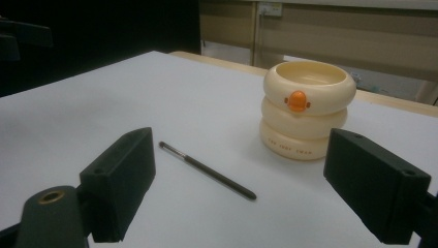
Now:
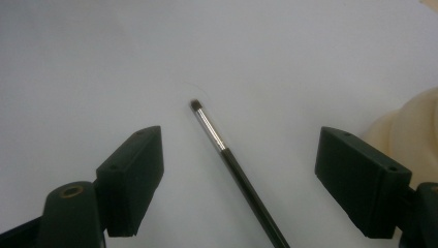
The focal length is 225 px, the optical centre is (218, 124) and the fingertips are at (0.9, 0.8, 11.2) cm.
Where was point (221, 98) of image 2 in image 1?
[176, 138]
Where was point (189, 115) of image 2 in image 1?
[159, 150]
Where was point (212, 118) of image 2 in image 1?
[174, 147]
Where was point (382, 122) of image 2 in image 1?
[262, 122]
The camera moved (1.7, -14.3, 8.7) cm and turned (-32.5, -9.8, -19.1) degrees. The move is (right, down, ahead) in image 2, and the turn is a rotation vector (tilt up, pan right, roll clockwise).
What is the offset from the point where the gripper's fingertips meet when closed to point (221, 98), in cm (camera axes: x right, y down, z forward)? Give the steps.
Same point in image 1: (176, 138)
Lens distortion: small
With the camera's turn undone = (176, 138) rotated by (32.5, 9.8, 19.1) degrees = (233, -8)
Shift in y = -8 - 98 = -106 px
Pixels from centre = -8 - 124 = -132 px
Depth = (focal length × move down - pixels from centre × move ahead) / shift = (225 × (-14.3) - (-132) × 8.7) / (-106) = (-3217.5 - (-1148.4)) / (-106) = -2069.1 / (-106) = 19.5 cm
Right of the camera = (x - centre x) × depth / focal length = (221 - 218) × 19.5 / 225 = 0.3 cm
Down from the camera = (y - centre y) × depth / focal length = (98 - 124) × 19.5 / 225 = -2.3 cm
From the fingertips = (right, down, depth) - fingertips = (0.3, -2.3, 19.5) - (0.9, 0.8, 11.2) = (-0.6, -3.1, 8.3) cm
Between the fingers? no
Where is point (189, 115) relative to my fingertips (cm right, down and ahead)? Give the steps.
Same point in image 1: (159, 150)
Lens distortion: small
With the camera's turn undone = (159, 150) rotated by (32.5, 9.8, 19.1) degrees = (212, 1)
Shift in y = 1 - 115 = -114 px
Pixels from centre = 1 - 124 = -123 px
Depth = (focal length × move down - pixels from centre × move ahead) / shift = (225 × (-14.3) - (-123) × 8.7) / (-114) = (-3217.5 - (-1070.1)) / (-114) = -2147.4 / (-114) = 18.8 cm
Right of the camera = (x - centre x) × depth / focal length = (189 - 218) × 18.8 / 225 = -2.4 cm
Down from the camera = (y - centre y) × depth / focal length = (115 - 124) × 18.8 / 225 = -0.8 cm
From the fingertips = (right, down, depth) - fingertips = (-2.4, -0.8, 18.8) - (0.9, 0.8, 11.2) = (-3.3, -1.6, 7.6) cm
Between the fingers? no
